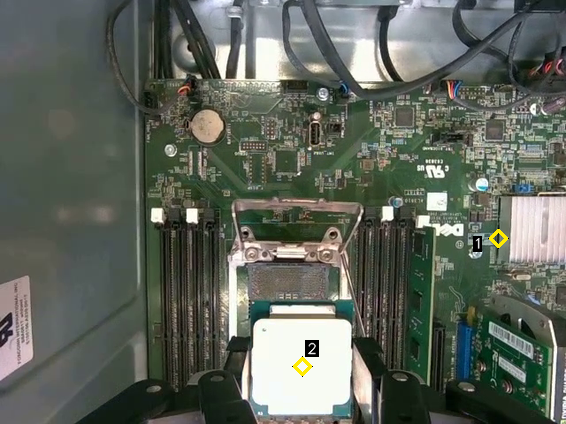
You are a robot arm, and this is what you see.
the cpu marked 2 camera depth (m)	0.15
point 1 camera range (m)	0.23
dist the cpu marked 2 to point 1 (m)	0.16
